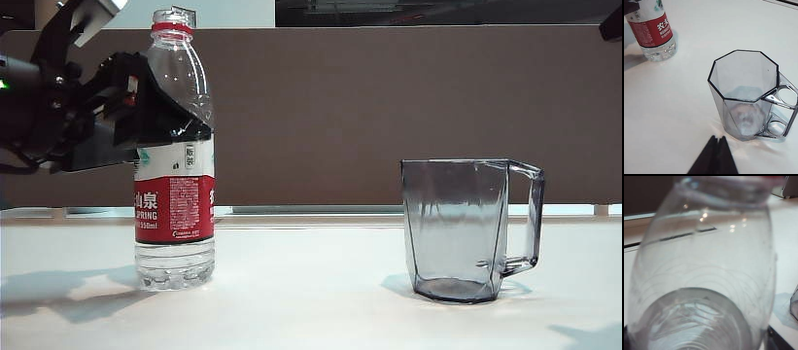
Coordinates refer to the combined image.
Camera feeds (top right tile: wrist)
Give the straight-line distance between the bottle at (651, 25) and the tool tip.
0.299 metres
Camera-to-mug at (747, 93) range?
0.295 metres
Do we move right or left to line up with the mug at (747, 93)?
right
